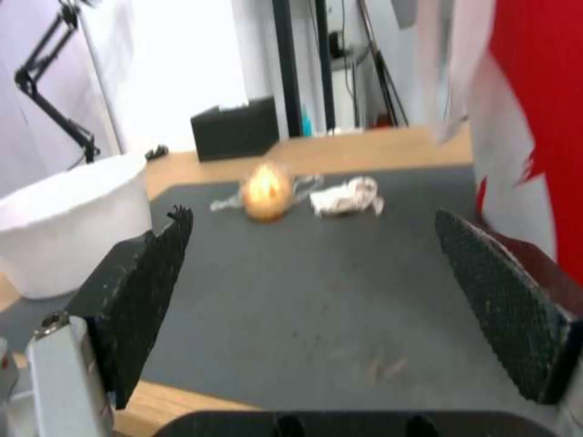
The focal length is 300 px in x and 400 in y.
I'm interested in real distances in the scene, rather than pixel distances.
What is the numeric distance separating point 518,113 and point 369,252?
0.639 feet

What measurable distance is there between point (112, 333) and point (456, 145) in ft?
2.085

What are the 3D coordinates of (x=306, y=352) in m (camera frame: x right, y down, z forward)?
(0.012, 0.087, 0.256)

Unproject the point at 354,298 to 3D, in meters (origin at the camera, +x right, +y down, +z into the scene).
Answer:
(0.062, 0.060, 0.295)

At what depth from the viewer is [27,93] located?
2.788ft

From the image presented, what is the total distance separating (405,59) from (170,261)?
3.061 m

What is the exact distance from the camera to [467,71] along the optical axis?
0.589 feet

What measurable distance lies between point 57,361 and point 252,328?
9.28 inches

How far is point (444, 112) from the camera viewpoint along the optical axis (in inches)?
7.79

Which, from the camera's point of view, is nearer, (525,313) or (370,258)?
(525,313)

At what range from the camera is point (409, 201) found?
1.398ft

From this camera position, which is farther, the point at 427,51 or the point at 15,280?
the point at 15,280

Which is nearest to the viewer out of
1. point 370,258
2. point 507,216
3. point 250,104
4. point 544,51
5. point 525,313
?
point 525,313

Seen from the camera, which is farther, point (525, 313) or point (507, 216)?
point (507, 216)

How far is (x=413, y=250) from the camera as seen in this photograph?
0.335 m

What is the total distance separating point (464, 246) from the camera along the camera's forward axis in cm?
10.4

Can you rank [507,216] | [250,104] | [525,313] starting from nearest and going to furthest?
[525,313] < [507,216] < [250,104]

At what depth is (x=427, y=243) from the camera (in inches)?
13.39

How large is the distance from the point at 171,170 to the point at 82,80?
46.8cm

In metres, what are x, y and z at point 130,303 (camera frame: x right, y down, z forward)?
(-0.045, 0.018, 0.081)

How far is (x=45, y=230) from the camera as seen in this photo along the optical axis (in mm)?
355

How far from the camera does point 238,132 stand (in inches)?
29.89

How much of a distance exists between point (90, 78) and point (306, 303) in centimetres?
104.9
